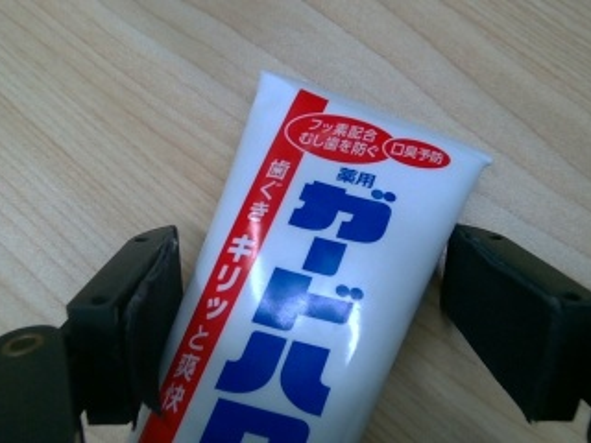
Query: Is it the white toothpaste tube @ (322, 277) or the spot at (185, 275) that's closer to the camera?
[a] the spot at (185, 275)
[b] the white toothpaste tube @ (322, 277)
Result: [b] the white toothpaste tube @ (322, 277)
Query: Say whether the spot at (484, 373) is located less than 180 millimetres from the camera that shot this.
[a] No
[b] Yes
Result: [b] Yes
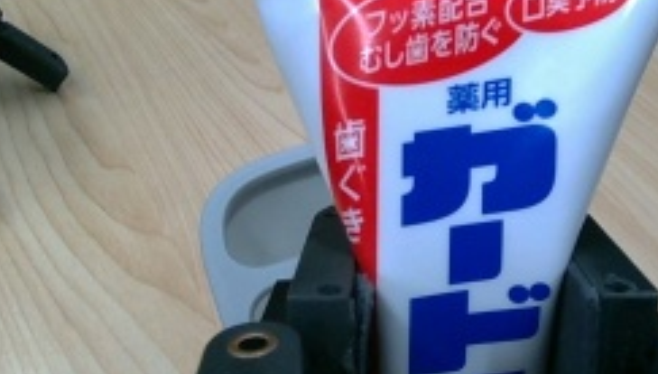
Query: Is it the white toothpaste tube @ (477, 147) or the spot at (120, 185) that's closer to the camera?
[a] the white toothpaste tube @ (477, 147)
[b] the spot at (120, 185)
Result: [a] the white toothpaste tube @ (477, 147)
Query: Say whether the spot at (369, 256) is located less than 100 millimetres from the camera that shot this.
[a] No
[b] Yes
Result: [b] Yes
